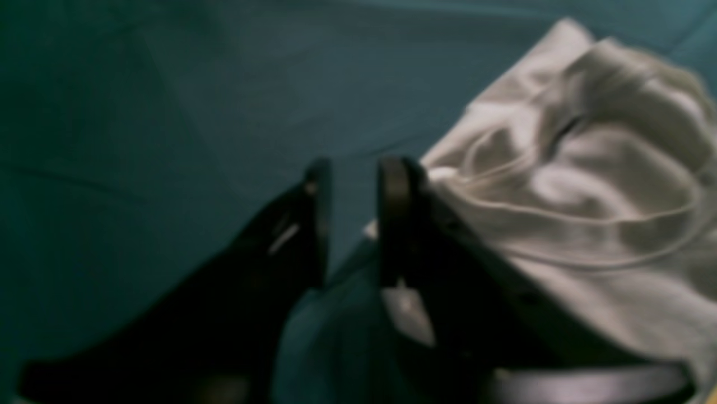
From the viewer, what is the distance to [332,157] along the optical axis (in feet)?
0.674

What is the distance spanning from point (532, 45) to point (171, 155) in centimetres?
26.6

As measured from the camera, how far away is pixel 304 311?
192 millimetres

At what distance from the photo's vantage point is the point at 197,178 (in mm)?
198

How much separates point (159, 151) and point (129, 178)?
25mm

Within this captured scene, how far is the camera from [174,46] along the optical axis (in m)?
0.208

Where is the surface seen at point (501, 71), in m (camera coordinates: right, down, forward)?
(0.099, -0.097, 0.220)

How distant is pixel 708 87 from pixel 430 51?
0.219 meters

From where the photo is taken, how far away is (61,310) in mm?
182

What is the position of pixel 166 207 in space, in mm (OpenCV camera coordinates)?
(-127, 2, 194)

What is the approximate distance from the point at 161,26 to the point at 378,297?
23.8cm

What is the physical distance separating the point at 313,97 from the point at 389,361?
181mm

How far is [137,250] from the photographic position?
19.0 cm

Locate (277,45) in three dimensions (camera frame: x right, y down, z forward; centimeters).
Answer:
(-6.1, -11.2, 21.2)

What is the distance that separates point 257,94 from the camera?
0.681 ft

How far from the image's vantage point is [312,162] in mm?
204

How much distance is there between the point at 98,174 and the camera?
0.639 ft

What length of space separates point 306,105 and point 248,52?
2.19 inches
